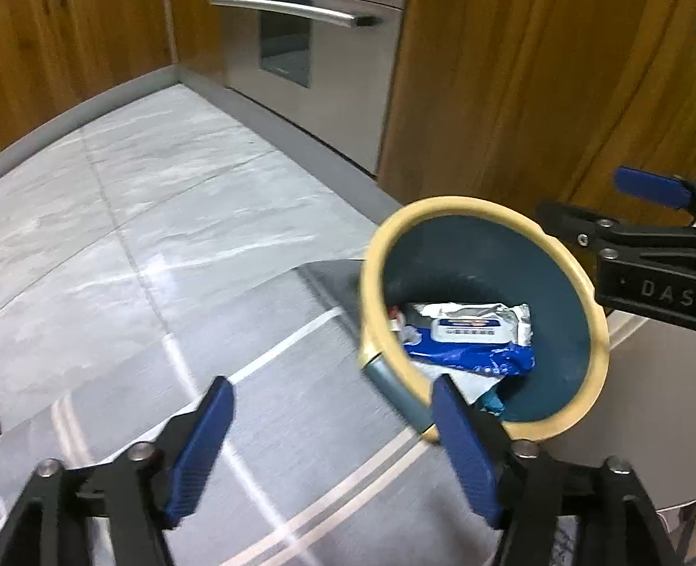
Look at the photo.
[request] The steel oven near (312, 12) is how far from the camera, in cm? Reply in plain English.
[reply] The steel oven near (312, 12) has a depth from the camera of 41.5 cm.
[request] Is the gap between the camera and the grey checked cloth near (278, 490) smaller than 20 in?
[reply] Yes
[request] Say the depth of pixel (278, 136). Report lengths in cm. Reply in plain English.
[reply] Pixel (278, 136) sits 80.0 cm from the camera.
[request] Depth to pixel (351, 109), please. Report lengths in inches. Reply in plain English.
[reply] The range from the camera to pixel (351, 109) is 21.8 in.
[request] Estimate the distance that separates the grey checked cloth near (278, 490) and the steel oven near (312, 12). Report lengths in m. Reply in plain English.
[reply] The grey checked cloth near (278, 490) and the steel oven near (312, 12) are 0.606 m apart.
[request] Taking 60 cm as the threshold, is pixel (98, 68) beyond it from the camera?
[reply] Yes
